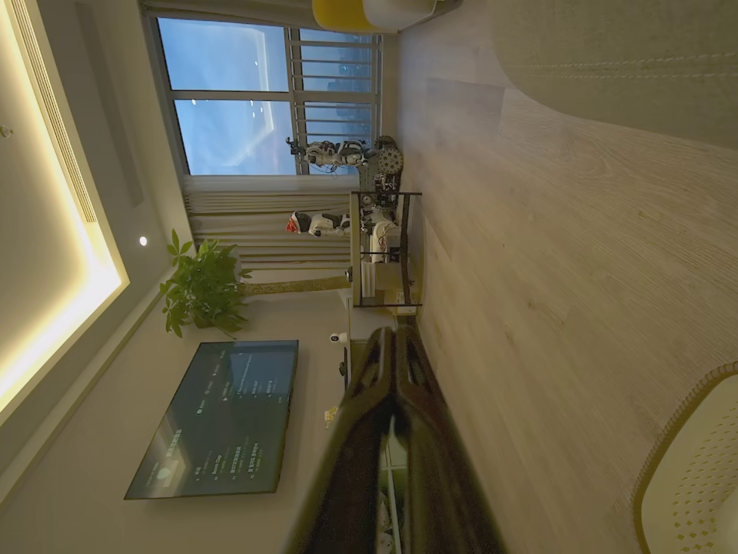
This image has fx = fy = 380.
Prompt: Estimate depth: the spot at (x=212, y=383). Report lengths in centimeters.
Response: 284 centimetres.

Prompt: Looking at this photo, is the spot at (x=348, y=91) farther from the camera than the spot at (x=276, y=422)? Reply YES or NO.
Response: YES.

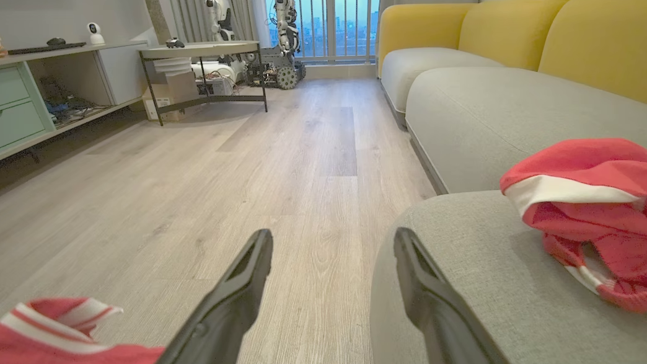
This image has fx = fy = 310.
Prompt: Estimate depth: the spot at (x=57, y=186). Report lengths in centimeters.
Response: 139 centimetres.

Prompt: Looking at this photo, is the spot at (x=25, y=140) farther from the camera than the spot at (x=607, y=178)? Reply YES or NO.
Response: YES.

